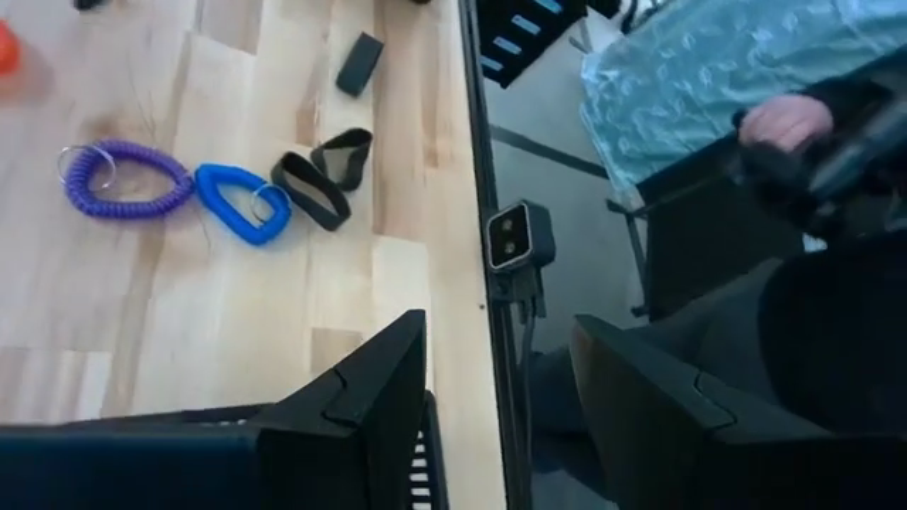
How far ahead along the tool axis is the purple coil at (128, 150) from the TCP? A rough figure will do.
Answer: Approx. 157 millimeters.
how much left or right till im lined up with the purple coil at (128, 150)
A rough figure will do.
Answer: About 190 millimeters left, I think.
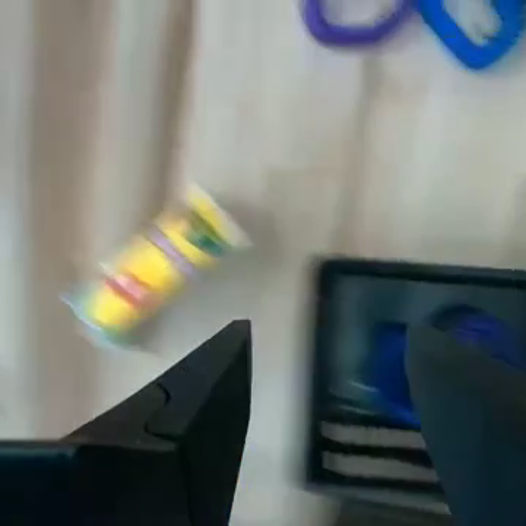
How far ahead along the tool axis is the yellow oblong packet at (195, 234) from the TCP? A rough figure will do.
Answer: Approx. 132 millimeters.
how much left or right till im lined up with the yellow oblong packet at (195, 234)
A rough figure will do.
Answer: About 55 millimeters left, I think.
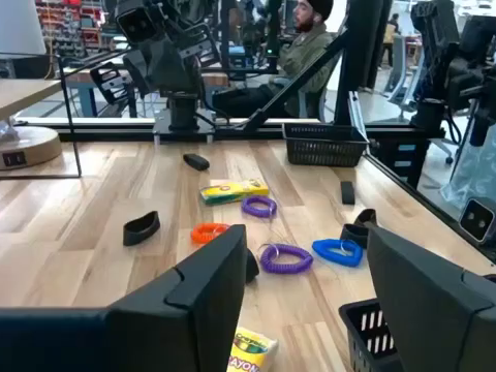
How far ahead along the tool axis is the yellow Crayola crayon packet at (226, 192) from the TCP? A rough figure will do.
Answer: Approx. 357 millimeters.
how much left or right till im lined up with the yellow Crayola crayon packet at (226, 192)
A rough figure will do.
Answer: About 85 millimeters left, I think.
